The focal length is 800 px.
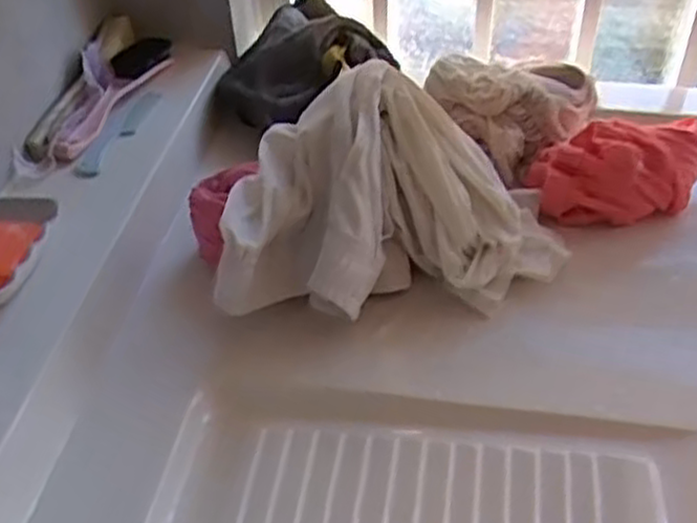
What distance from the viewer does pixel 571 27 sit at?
105.7cm

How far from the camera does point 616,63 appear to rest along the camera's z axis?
106.8 cm

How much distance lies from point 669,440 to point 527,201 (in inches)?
10.09

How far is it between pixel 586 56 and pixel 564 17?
0.250ft

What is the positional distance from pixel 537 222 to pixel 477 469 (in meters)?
0.25

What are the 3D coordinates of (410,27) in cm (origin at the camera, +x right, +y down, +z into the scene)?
(8.1, -30.5, 106.4)

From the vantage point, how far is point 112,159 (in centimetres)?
76.2

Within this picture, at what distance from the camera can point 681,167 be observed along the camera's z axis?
72.1 cm

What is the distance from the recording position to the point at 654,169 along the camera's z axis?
2.312ft

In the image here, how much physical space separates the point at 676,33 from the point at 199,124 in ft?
1.96

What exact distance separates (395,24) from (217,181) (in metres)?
0.46

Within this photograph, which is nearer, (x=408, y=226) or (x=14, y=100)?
(x=408, y=226)

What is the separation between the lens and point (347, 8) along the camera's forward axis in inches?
66.34

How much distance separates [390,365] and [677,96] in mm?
498

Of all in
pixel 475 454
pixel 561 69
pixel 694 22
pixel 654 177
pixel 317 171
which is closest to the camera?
pixel 475 454

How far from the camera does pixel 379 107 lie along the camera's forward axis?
0.64 meters

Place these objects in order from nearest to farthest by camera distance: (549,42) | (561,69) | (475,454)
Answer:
(475,454) < (561,69) < (549,42)

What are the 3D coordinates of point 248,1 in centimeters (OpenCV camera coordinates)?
(-12.0, -31.4, 98.7)

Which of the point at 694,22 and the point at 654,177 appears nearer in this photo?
the point at 654,177

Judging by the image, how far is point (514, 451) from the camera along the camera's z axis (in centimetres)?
57.5

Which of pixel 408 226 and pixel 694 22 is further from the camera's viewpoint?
pixel 694 22

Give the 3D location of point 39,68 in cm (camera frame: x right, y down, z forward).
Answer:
(-30.2, -18.8, 79.5)

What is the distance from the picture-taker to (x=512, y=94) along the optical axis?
2.447ft
